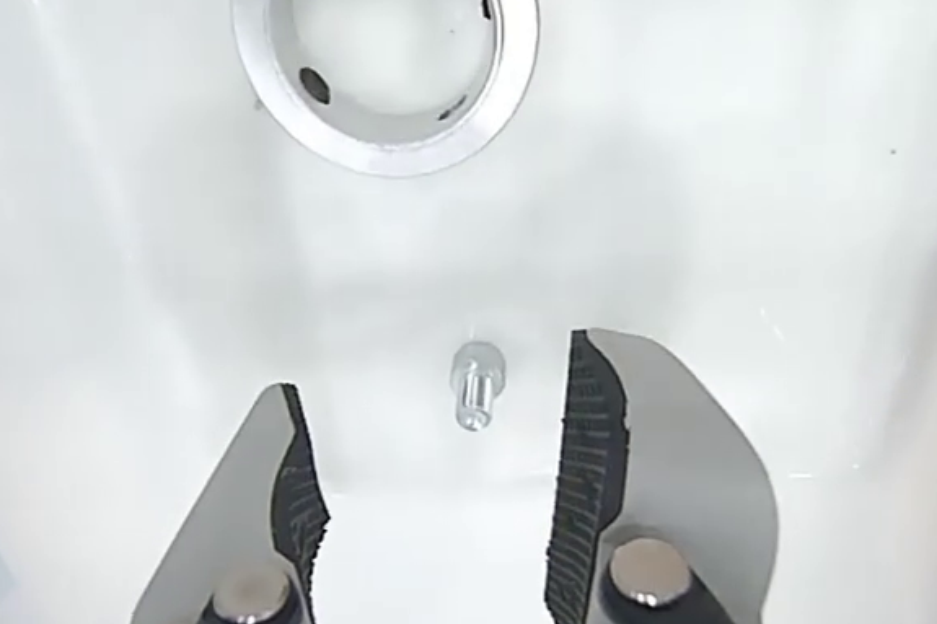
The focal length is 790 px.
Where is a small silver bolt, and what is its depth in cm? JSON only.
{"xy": [478, 369], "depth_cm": 17.8}
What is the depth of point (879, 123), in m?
0.147
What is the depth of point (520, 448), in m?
0.199
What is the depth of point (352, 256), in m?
0.167
